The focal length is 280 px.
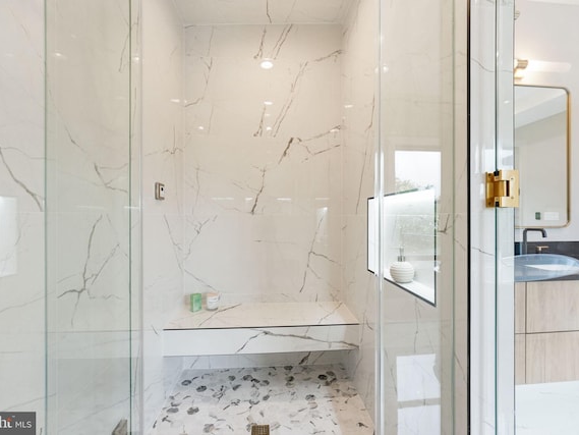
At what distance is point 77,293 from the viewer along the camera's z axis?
857mm

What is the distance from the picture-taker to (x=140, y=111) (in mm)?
1337

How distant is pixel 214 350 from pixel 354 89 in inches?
71.3

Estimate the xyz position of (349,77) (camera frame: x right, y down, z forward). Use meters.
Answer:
(0.40, -0.94, 1.89)

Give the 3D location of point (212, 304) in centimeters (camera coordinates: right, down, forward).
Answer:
(-53, 60, 194)

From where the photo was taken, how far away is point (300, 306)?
2.05 m

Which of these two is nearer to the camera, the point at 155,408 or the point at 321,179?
the point at 155,408

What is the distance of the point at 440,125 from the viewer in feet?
2.78

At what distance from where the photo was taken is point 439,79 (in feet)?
2.80

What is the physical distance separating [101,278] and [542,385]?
1308mm

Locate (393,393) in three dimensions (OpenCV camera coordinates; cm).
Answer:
(44, 74, 118)

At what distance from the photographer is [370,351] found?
1478mm

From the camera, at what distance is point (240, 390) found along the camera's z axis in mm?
1747

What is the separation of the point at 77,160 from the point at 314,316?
1.52 meters

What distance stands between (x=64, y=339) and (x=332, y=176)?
1768 mm

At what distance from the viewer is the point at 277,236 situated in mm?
2116

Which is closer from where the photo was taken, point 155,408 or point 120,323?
point 120,323

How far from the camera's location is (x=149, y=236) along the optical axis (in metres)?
1.47

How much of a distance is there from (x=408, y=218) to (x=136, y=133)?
1.26 meters

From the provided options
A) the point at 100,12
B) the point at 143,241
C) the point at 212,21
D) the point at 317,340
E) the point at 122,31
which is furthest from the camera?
the point at 212,21

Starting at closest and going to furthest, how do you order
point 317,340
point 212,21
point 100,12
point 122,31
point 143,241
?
point 100,12
point 122,31
point 143,241
point 317,340
point 212,21

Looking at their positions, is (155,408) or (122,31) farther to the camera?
(155,408)

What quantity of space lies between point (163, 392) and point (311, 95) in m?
2.18
